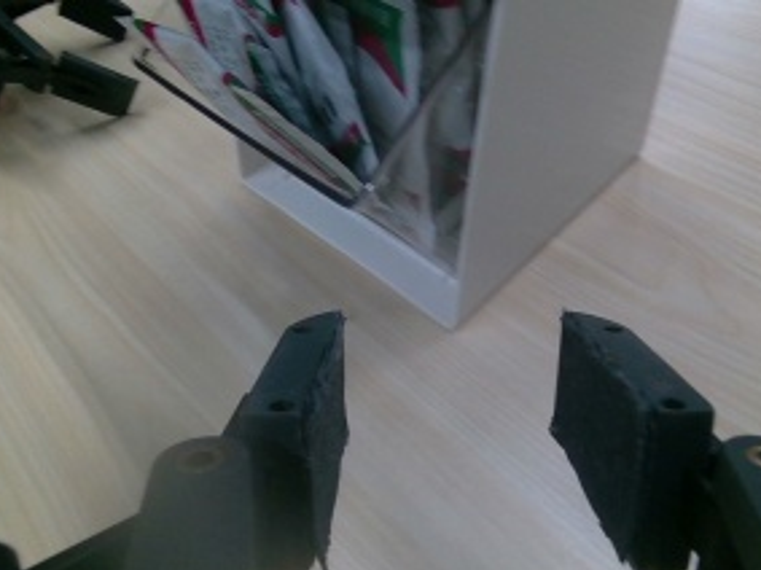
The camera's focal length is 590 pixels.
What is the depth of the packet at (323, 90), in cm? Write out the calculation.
Physical span ~ 1.4 cm
Edges: (306, 97), (349, 80)
Span in the image = sqrt((349 - 306)**2 + (97 - 80)**2) = 46 px
Distance from the camera = focal length * physical span / span in the image = 590 * 1.4 / 46 = 18.0 cm
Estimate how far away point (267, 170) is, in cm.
27.8
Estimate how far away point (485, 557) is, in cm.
16.7
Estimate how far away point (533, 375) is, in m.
0.20
